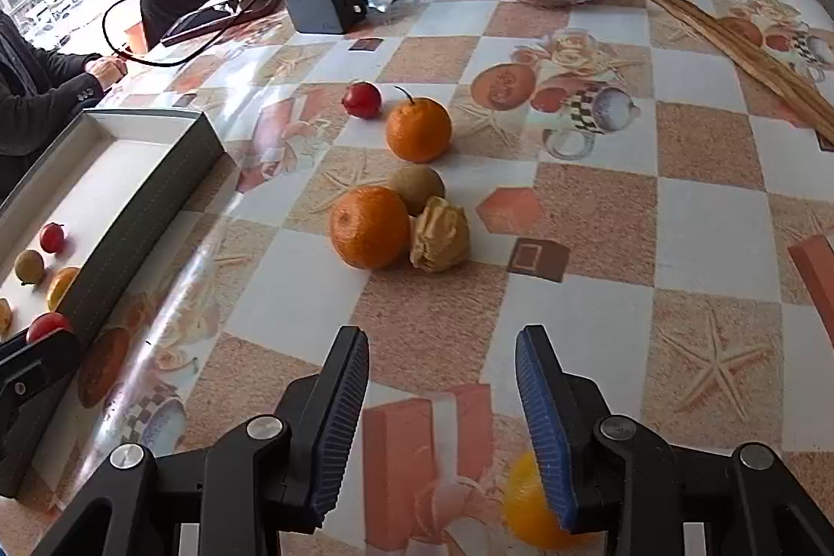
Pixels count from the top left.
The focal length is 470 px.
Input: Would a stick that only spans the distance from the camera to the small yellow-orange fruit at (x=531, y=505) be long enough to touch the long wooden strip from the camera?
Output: No
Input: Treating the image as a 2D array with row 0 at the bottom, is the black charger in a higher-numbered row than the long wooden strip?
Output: Yes
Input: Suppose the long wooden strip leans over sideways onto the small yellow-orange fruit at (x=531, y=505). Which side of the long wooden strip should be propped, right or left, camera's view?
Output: Left
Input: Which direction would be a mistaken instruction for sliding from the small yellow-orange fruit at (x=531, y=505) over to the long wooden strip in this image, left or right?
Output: Left
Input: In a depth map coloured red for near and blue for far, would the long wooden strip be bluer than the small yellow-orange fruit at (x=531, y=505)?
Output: Yes
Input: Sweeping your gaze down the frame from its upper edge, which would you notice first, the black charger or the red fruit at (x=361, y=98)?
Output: The black charger
